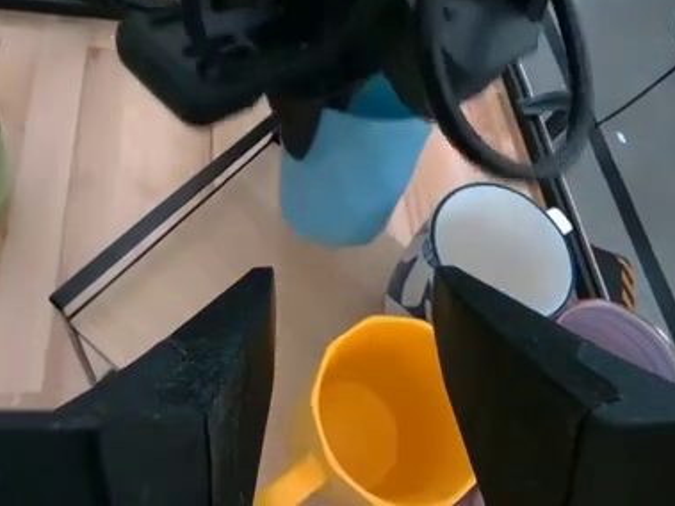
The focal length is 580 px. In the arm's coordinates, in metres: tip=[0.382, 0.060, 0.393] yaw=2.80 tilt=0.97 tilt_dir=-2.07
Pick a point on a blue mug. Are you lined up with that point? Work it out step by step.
Blue mug: at (351, 171)
Where the gripper would land if lowered straight down: (200, 500)
Error right in the image ≈ 0.047 m
Error up in the image ≈ 0.133 m
Image right, in the arm's axes = (cos(yaw), sin(yaw)) = (cos(2.80), sin(2.80)) = (-0.942, 0.335)
Image up, in the arm's axes = (-sin(yaw), cos(yaw)) = (-0.335, -0.942)
Move = error right × image right + error up × image up = 0.047 × (-0.942, 0.335) + 0.133 × (-0.335, -0.942) = (-0.089, -0.110) m
New position = tip + move = (0.382, 0.060) + (-0.089, -0.110) = (0.293, -0.050) m
Distance to move = √((-0.089)² + (-0.110)²) = 0.141 m
Lined up (within 0.02 m)? 0.141 ≥ 0.02, so no
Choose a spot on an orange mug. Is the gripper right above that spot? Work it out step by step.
Orange mug: at (390, 398)
Where the gripper would land if lowered straight down: (200, 500)
Error right in the image ≈ 0.096 m
Error up in the image ≈ 0.041 m
Image right, in the arm's axes = (cos(yaw), sin(yaw)) = (cos(2.80), sin(2.80)) = (-0.942, 0.335)
Image up, in the arm's axes = (-sin(yaw), cos(yaw)) = (-0.335, -0.942)
Move = error right × image right + error up × image up = 0.096 × (-0.942, 0.335) + 0.041 × (-0.335, -0.942) = (-0.104, -0.006) m
New position = tip + move = (0.382, 0.060) + (-0.104, -0.006) = (0.278, 0.054) m
Distance to move = √((-0.104)² + (-0.006)²) = 0.104 m
Lined up (within 0.02 m)? 0.104 ≥ 0.02, so no
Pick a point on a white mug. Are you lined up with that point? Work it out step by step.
White mug: at (497, 250)
Where the gripper would land if lowered straight down: (200, 500)
Error right in the image ≈ 0.134 m
Error up in the image ≈ 0.104 m
Image right, in the arm's axes = (cos(yaw), sin(yaw)) = (cos(2.80), sin(2.80)) = (-0.942, 0.335)
Image up, in the arm's axes = (-sin(yaw), cos(yaw)) = (-0.335, -0.942)
Move = error right × image right + error up × image up = 0.134 × (-0.942, 0.335) + 0.104 × (-0.335, -0.942) = (-0.161, -0.053) m
New position = tip + move = (0.382, 0.060) + (-0.161, -0.053) = (0.221, 0.007) m
Distance to move = √((-0.161)² + (-0.053)²) = 0.169 m
Lined up (within 0.02 m)? 0.169 ≥ 0.02, so no
